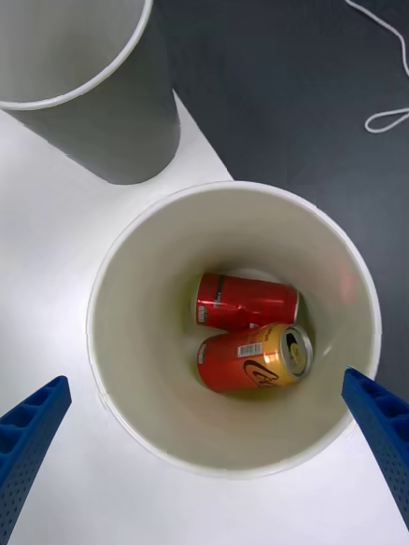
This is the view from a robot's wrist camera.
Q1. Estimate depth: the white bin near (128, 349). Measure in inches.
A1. 12.5

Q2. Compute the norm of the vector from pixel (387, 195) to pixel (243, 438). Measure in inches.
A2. 43.7

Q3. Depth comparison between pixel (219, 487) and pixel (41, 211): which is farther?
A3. pixel (41, 211)

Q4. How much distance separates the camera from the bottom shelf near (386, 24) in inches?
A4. No bottom shelf visible

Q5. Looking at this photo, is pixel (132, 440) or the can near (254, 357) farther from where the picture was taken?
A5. pixel (132, 440)

